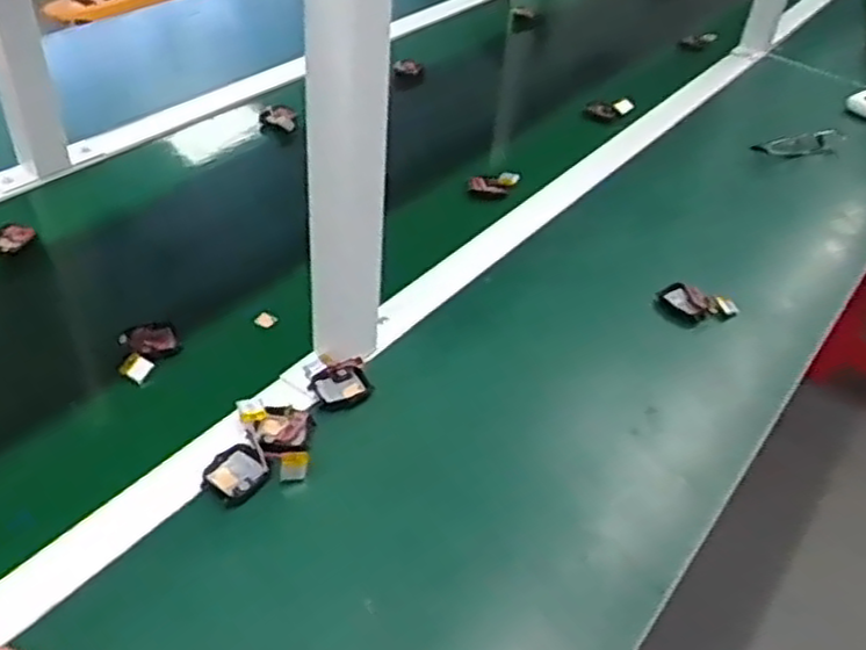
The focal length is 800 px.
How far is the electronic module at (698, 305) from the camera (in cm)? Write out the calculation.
Edges: (658, 292), (731, 318)
True size ≈ 7.5 cm
Apparent size = sqrt((731 - 658)^2 + (318 - 292)^2) = 77 px
Distance from the camera = focal length * true size / apparent size = 800 * 7.5 / 77 = 77.9 cm
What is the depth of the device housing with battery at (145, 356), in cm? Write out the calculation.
Edges: (119, 344), (181, 344)
True size ≈ 5.2 cm
Apparent size = 181 - 119 = 62 px
Distance from the camera = focal length * true size / apparent size = 800 * 5.2 / 62 = 67.1 cm
